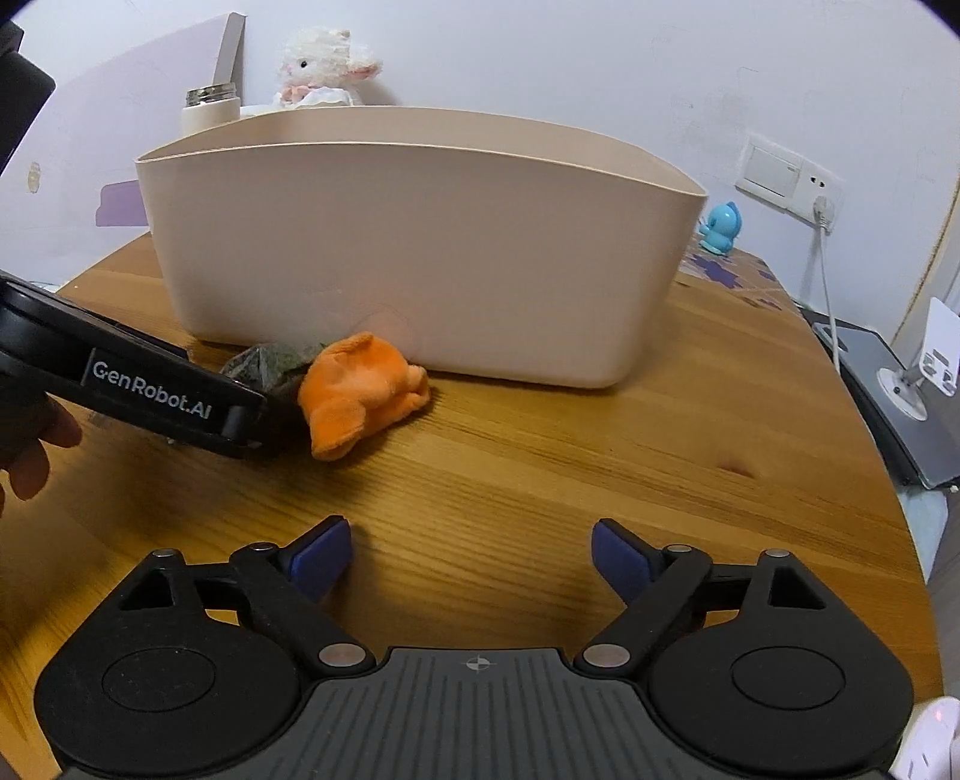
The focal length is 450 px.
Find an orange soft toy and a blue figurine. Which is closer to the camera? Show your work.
Orange soft toy: at (358, 386), depth ≈ 17.6 cm
Blue figurine: at (725, 220), depth ≈ 45.2 cm
Compare the depths: 17.6 < 45.2
Closer to the camera: orange soft toy
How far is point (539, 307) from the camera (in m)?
0.194
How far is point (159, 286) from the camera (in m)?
0.286
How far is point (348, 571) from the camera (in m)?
0.151
